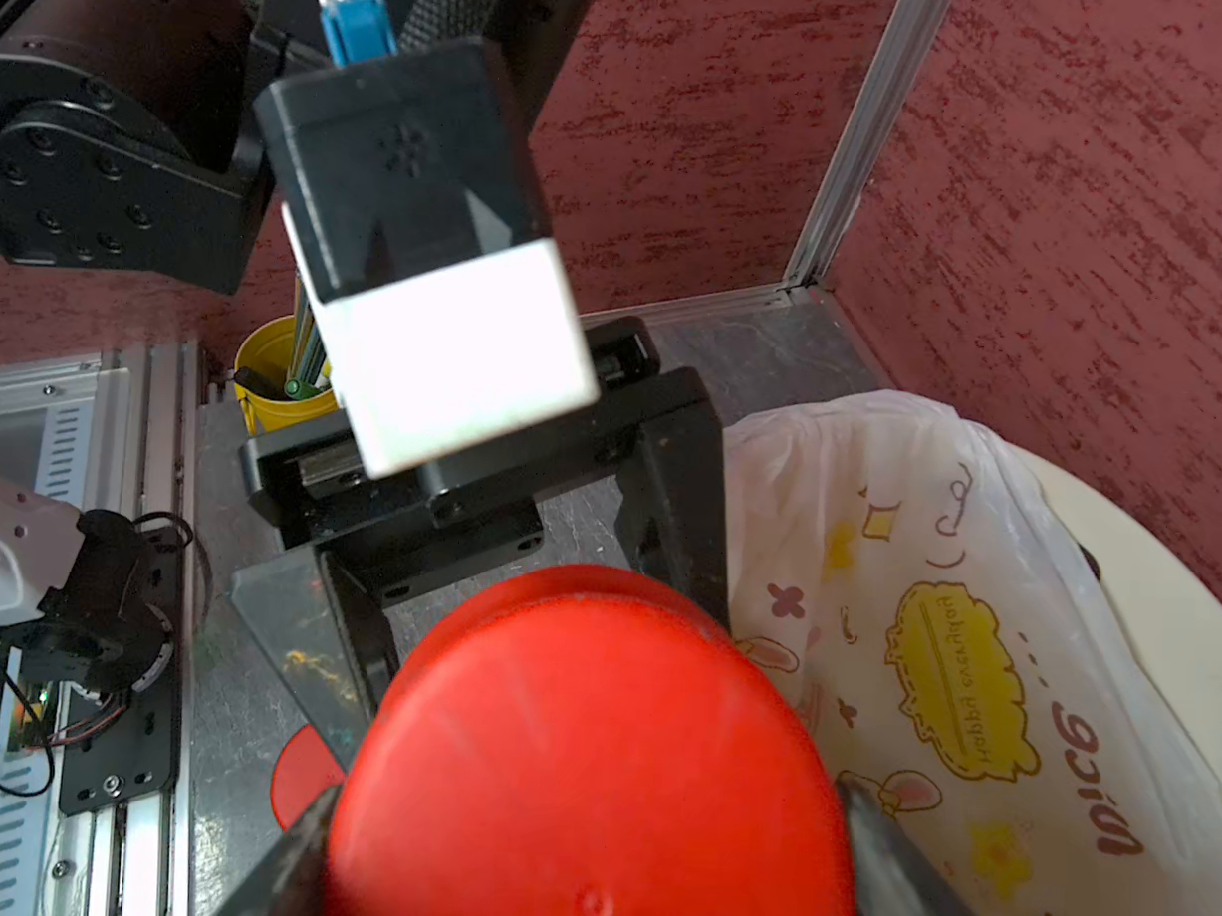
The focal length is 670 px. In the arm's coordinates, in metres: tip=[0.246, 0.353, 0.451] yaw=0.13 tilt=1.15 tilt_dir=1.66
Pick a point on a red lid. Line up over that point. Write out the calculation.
Red lid: pixel (593, 887)
Spot straight below the gripper: (582, 832)
Offset right in the image ≈ -0.001 m
Offset up in the image ≈ -0.009 m
Image right, in the arm's axes = (cos(yaw), sin(yaw)) = (cos(0.13), sin(0.13)) = (0.992, 0.130)
Image up, in the arm's axes = (-sin(yaw), cos(yaw)) = (-0.130, 0.992)
Move = offset right × image right + offset up × image up = -0.001 × (0.992, 0.130) + (-0.009) × (-0.130, 0.992) = (0.000, -0.009) m
Target = tip + move = (0.246, 0.353) + (0.000, -0.009) = (0.246, 0.344) m
Distance to move = √(0.000² + (-0.009)²) = 0.009 m
Lined up before moving (within 0.02 m)? 0.009 < 0.02, so yes
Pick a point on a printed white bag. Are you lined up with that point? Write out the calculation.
Printed white bag: pixel (918, 604)
Spot straight below the gripper: (582, 832)
Offset right in the image ≈ 0.202 m
Offset up in the image ≈ 0.147 m
Image right, in the arm's axes = (cos(yaw), sin(yaw)) = (cos(0.13), sin(0.13)) = (0.992, 0.130)
Image up, in the arm's axes = (-sin(yaw), cos(yaw)) = (-0.130, 0.992)
Move = offset right × image right + offset up × image up = 0.202 × (0.992, 0.130) + 0.147 × (-0.130, 0.992) = (0.181, 0.172) m
Target = tip + move = (0.246, 0.353) + (0.181, 0.172) = (0.427, 0.525) m
Distance to move = √(0.181² + 0.172²) = 0.250 m
Lined up (within 0.02 m)? 0.250 ≥ 0.02, so no
